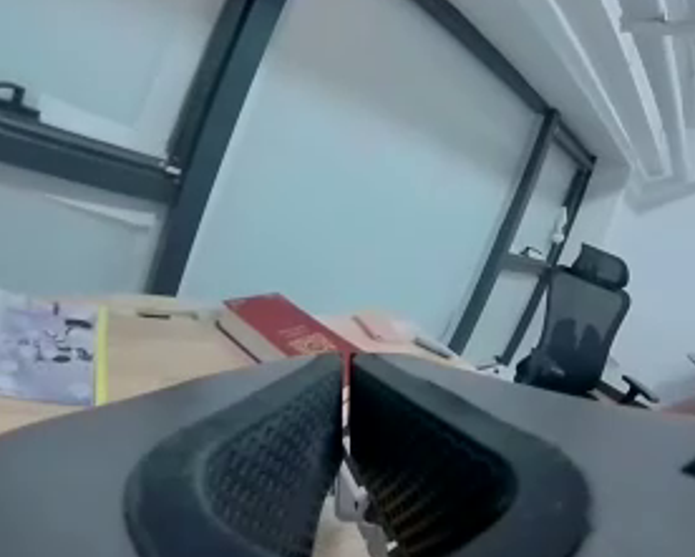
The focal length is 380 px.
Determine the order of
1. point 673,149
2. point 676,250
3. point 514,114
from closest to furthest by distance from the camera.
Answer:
point 514,114 < point 673,149 < point 676,250

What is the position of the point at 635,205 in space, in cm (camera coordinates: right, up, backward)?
(267.9, 52.7, -301.6)

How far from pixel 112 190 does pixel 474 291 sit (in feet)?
6.38

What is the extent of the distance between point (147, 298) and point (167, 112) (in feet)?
1.61

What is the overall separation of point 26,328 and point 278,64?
2.906ft

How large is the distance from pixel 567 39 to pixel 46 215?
193.5 cm

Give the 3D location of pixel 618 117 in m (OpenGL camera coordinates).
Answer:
(1.721, 0.907, -1.935)

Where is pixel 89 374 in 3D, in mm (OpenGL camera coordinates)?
(-329, -140, -452)

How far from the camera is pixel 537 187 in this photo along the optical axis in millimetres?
2219

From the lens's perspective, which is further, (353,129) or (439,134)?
(439,134)

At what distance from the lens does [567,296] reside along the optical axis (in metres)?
1.91

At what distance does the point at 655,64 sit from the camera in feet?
4.21

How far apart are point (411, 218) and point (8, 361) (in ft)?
4.75

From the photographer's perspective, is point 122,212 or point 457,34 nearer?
point 122,212

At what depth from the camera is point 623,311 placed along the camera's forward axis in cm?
190.6

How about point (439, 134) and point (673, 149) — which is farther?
point (673, 149)

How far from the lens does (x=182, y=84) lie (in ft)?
2.72

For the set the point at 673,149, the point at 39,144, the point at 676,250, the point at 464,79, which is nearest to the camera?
the point at 39,144

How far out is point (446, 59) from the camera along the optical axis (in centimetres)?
129.9

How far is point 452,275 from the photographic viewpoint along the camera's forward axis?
2020 mm

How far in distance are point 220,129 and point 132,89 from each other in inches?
9.70

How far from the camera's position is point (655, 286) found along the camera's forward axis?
2.96 m

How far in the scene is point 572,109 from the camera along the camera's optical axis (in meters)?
1.77
